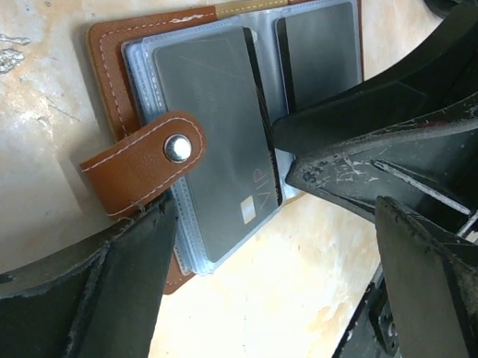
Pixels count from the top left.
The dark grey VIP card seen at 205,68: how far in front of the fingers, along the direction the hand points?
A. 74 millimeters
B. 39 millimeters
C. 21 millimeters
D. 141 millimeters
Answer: B.
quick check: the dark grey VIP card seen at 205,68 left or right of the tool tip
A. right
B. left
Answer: B.
